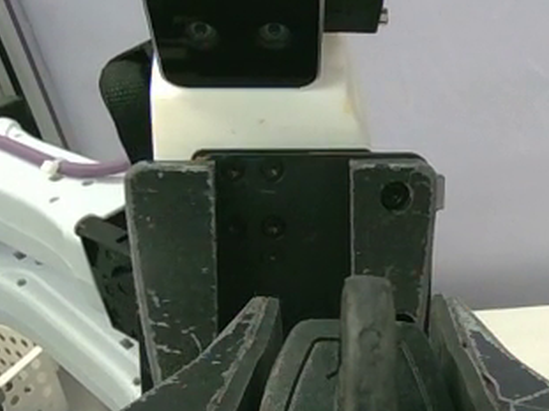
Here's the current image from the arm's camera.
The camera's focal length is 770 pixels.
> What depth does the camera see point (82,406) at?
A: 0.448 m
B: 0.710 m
B
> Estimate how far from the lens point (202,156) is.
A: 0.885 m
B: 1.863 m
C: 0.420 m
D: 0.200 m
D
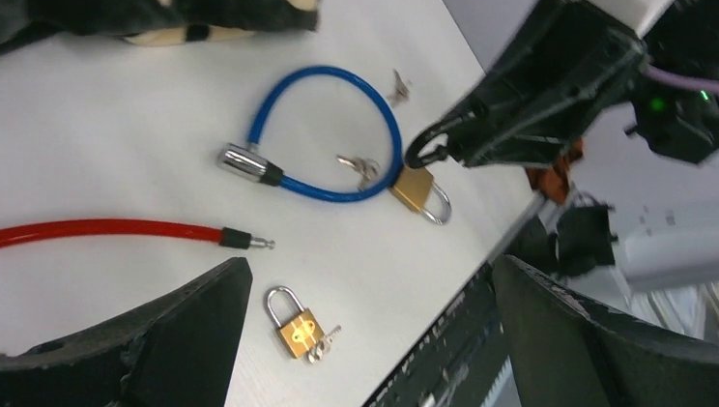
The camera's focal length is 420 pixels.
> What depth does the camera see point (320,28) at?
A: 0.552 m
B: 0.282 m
A
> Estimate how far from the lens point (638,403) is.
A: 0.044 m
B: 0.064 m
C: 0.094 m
B
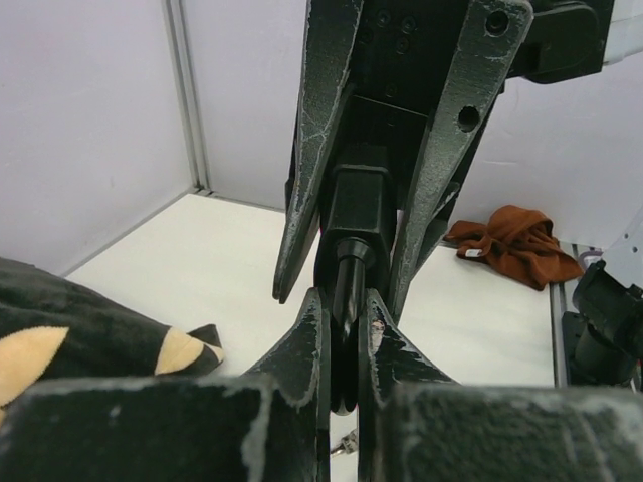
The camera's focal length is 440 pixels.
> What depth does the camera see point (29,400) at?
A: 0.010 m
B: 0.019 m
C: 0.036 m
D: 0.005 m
C
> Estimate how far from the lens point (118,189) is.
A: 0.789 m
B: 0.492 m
A
